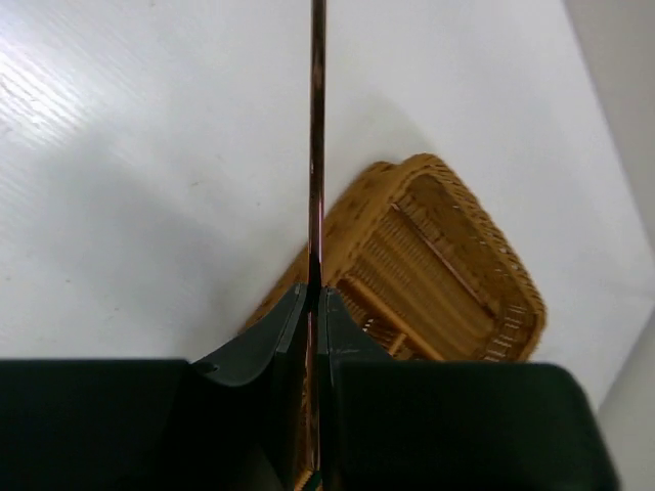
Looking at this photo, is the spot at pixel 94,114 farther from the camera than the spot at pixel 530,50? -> no
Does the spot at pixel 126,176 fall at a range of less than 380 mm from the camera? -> yes
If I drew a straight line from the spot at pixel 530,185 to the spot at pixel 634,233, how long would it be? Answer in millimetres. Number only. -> 317
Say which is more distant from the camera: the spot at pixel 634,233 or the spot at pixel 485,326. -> spot at pixel 634,233
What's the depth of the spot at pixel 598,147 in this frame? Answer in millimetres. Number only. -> 551
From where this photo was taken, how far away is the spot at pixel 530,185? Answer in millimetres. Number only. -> 490
